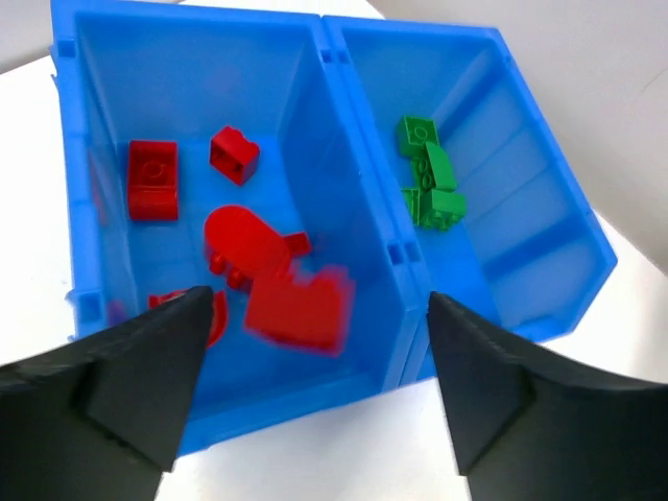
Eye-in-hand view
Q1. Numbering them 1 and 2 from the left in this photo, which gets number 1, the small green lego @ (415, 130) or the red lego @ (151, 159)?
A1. The red lego

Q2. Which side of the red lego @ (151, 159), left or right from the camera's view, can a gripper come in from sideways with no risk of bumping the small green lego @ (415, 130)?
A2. Left

